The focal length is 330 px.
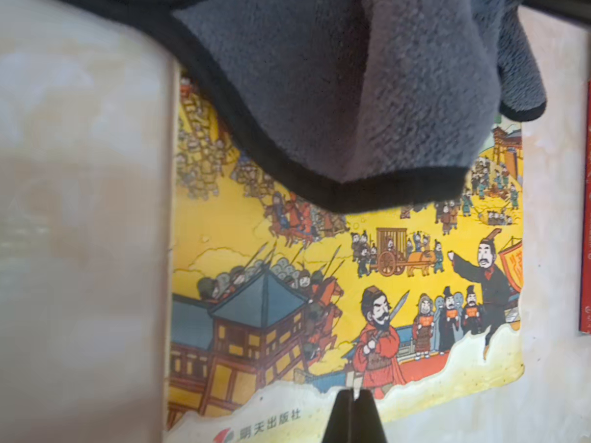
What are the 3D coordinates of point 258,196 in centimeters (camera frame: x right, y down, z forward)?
(-1.2, -0.8, 12.2)

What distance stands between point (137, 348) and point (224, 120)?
0.231ft

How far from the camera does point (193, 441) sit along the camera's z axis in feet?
0.376

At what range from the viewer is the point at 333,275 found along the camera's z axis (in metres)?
0.134

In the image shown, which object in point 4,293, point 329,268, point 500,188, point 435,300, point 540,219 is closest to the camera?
point 4,293

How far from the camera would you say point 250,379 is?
0.121 meters

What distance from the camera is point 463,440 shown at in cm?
17.2

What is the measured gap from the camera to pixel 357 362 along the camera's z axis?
13.9cm

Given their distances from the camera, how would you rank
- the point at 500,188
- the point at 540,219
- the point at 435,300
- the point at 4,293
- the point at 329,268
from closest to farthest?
the point at 4,293, the point at 329,268, the point at 435,300, the point at 500,188, the point at 540,219

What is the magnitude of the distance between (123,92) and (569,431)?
0.350m

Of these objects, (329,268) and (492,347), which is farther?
(492,347)

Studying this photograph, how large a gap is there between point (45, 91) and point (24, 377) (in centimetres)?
7.0

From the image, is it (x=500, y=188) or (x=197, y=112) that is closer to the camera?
(x=197, y=112)

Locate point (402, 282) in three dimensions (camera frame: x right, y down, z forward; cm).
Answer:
(5.1, 2.7, 14.9)

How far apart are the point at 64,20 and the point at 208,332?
9.3 centimetres

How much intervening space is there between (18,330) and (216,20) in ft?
0.316

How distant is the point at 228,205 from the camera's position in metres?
0.118

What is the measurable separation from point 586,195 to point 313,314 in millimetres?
262

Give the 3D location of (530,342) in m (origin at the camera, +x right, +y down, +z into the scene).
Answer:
(0.162, 0.079, 0.202)

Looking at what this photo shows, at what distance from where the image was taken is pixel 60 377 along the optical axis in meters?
0.102

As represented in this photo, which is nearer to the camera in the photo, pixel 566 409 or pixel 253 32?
pixel 253 32

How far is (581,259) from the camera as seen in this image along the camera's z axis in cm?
23.5

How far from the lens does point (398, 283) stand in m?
0.148
